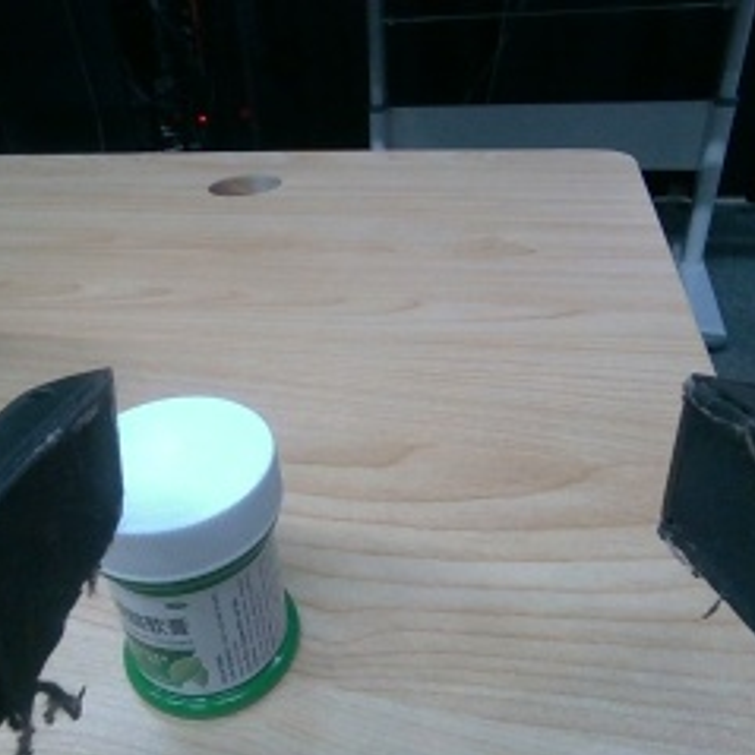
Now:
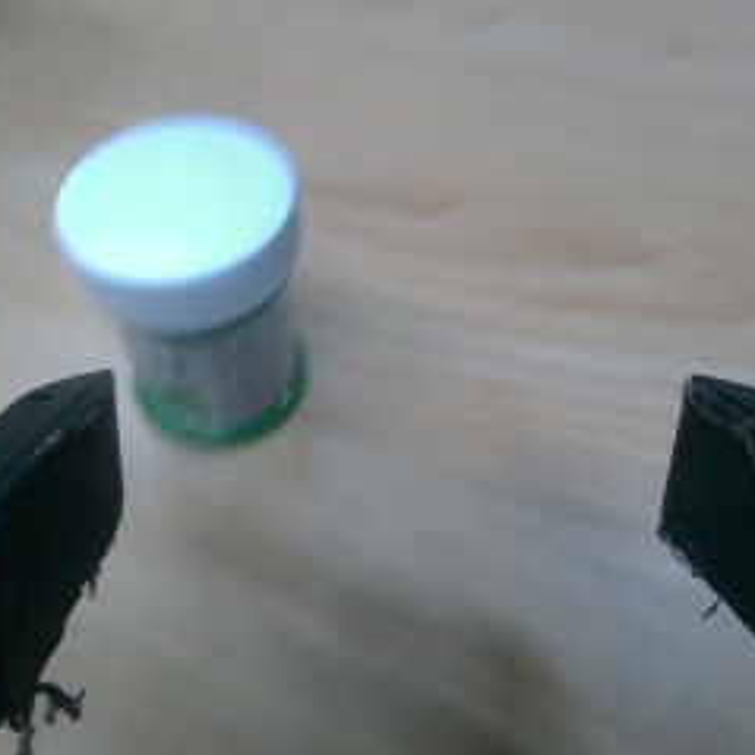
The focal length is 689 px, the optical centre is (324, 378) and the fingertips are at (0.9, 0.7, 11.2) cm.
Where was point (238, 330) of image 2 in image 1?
[232, 575]
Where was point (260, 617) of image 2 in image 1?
out of view
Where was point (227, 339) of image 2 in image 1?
[222, 585]
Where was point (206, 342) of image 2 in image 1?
[203, 592]
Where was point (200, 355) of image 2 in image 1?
[197, 607]
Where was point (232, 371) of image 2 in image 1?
[227, 622]
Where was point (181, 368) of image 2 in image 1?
[178, 624]
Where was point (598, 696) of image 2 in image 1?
out of view
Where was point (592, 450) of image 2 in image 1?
[592, 662]
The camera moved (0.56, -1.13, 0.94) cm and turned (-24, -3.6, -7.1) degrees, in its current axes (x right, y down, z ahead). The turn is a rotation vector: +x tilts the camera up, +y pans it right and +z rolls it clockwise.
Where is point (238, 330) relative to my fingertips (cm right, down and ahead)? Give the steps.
Same point in image 1: (232, 575)
Lens distortion: small
Corrected for the turn = (232, 575) rotated by (24, 3.6, 7.1) degrees = (273, 271)
Shift in y = 271 − 330 = -59 px
Pixels from centre = 271 − 378 = -107 px
Depth = (focal length × move down − pixels from centre × move ahead) / shift = (689 × (-1.13) − (-107) × 0.94) / (-59) = (-778.57 − (-100.58)) / (-59) = -677.99 / (-59) = 11.5 cm
Right of the camera = (x − centre x) × depth / focal length = (238 − 324) × 11.5 / 689 = -1.4 cm
Down from the camera = (y − centre y) × depth / focal length = (330 − 378) × 11.5 / 689 = -0.8 cm
Offset = (right, down, depth) − fingertips = (-1.4, -0.8, 11.5) − (0.9, 0.7, 11.2) = (-2.3, -1.5, 0.3) cm
Would the fingertips close on that exact spot? maybe
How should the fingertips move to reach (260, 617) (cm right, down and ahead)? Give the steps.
Same point in image 1: out of view, so can't triangulate
Depth ≈ 12.7 cm
Right of the camera = (x − centre x) × depth / focal length = (260 − 324) × 12.7 / 689 = -1.2 cm
Down from the camera = (y − centre y) × depth / focal length = (617 − 378) × 12.7 / 689 = 4.4 cm
Offset = (right, down, depth) − fingertips = (-1.2, 4.4, 12.7) − (0.9, 0.7, 11.2) = (-2.1, 3.7, 1.5) cm
Would the fingertips close on that exact spot? no
